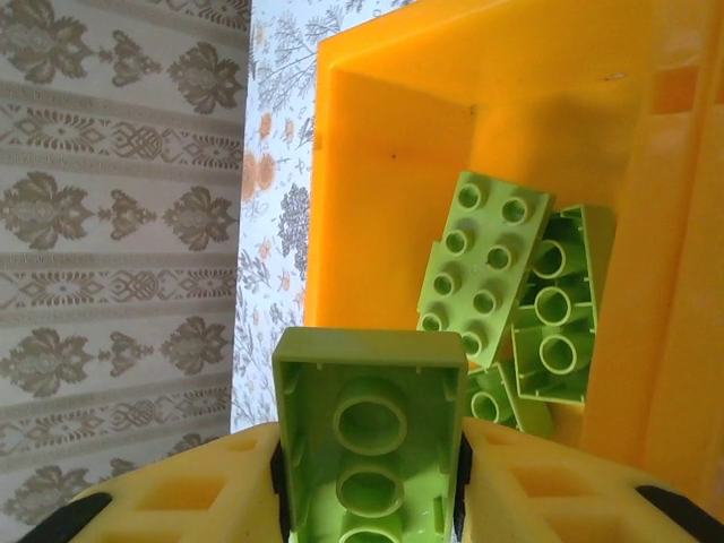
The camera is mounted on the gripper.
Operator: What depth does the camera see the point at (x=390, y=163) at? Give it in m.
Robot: 0.17
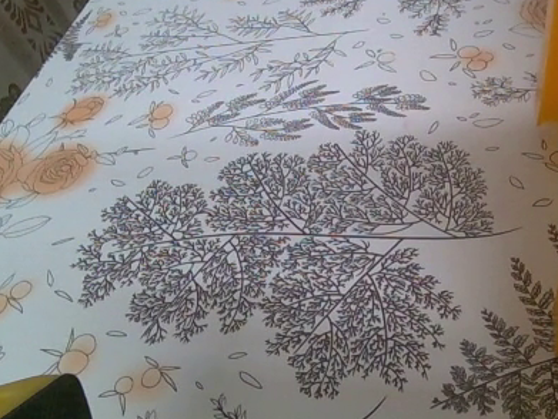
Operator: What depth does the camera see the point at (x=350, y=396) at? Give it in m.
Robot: 0.16
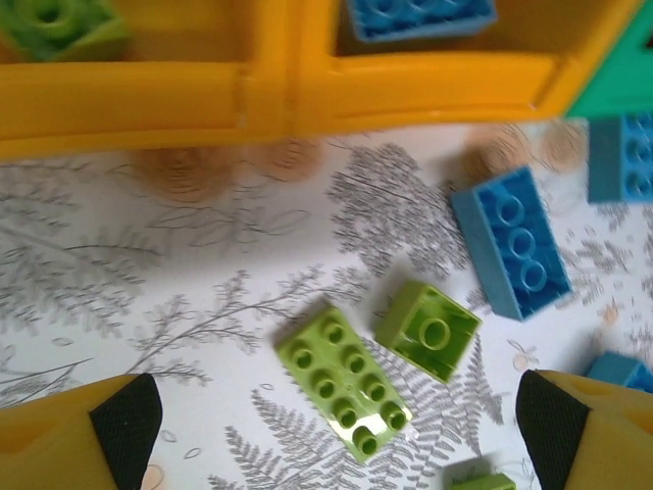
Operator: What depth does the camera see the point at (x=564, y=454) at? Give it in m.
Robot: 0.08
